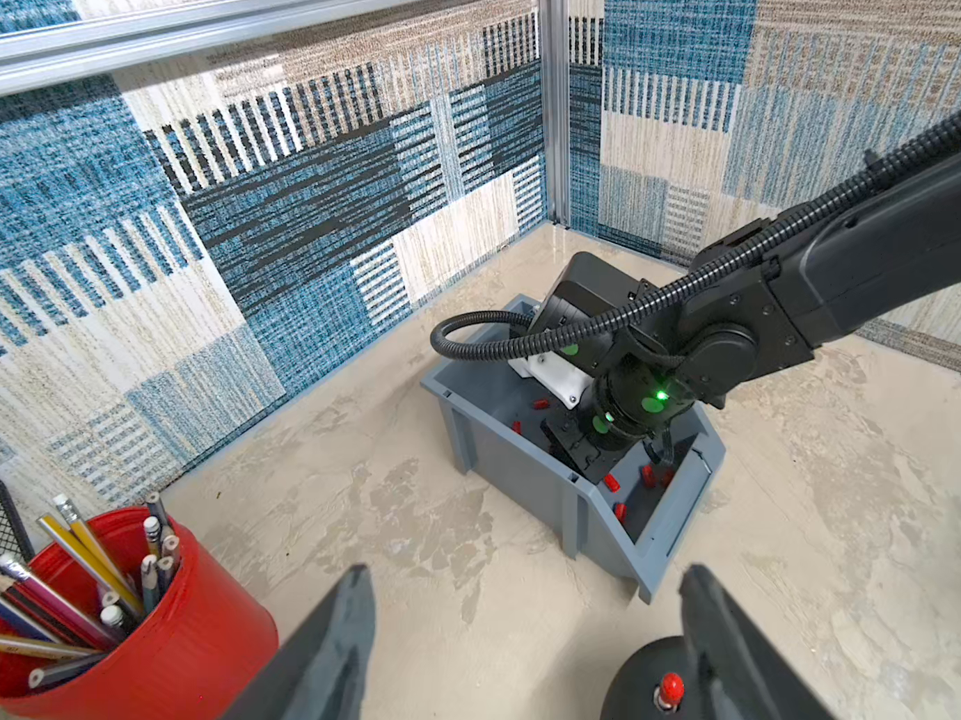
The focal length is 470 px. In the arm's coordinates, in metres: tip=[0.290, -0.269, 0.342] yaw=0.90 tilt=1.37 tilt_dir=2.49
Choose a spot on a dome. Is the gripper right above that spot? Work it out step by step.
Dome: at (637, 708)
Spot straight below the gripper: below the picture
Offset right in the picture ≈ 0.041 m
Offset up in the picture ≈ 0.039 m
Picture right, in the arm's axes = (cos(yaw), sin(yaw)) = (cos(0.90), sin(0.90)) = (0.622, 0.783)
Picture up, in the arm's axes = (-sin(yaw), cos(yaw)) = (-0.783, 0.622)
Move = offset right · picture right + offset up · picture up = 0.041 · (0.622, 0.783) + 0.039 · (-0.783, 0.622) = (-0.005, 0.056) m
New position = tip + move = (0.290, -0.269) + (-0.005, 0.056) = (0.285, -0.213) m
Distance to move = √((-0.005)² + 0.056²) = 0.056 m
Lined up (within 0.02 m)? 0.056 ≥ 0.02, so no
